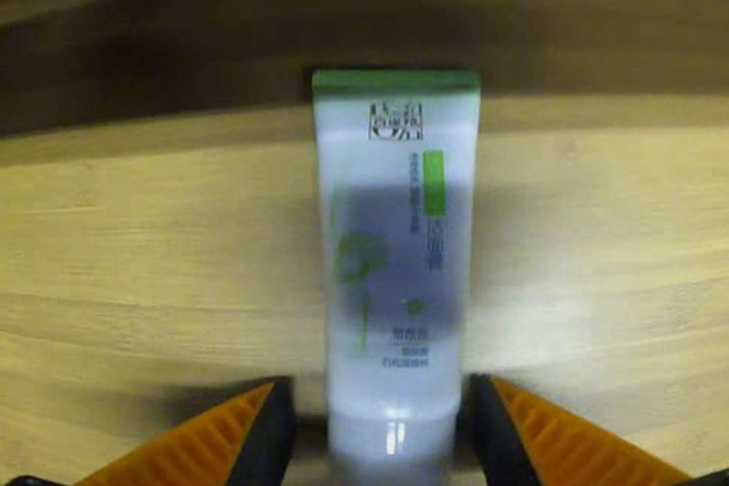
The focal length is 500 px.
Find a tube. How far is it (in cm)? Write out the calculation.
Pixel: (396, 118)
Endpoints: (328, 285), (467, 285)
Size in pixels = 467 − 328 = 139 px
Physical size ≈ 3.9 cm
Depth = focal length × physical size ÷ size in pixels = 500 × 3.9 ÷ 139 = 14.0 cm
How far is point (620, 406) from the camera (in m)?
0.142
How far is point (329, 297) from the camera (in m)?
0.139
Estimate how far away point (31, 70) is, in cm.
18.0
